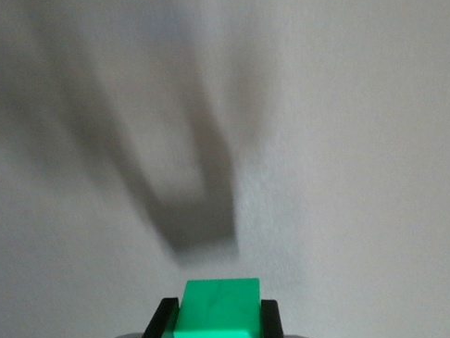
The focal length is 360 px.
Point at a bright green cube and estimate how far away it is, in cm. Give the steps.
Location: (217, 334)
Opposite edges: (174, 337), (260, 334)
Size in pixels = √((260 − 174)² + (337 − 334)²) = 86 px
Physical size ≈ 3.2 cm
Depth = focal length × physical size ÷ size in pixels = 360 × 3.2 ÷ 86 = 13.4 cm
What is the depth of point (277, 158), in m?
0.184
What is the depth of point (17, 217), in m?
0.183
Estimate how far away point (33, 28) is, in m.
0.140
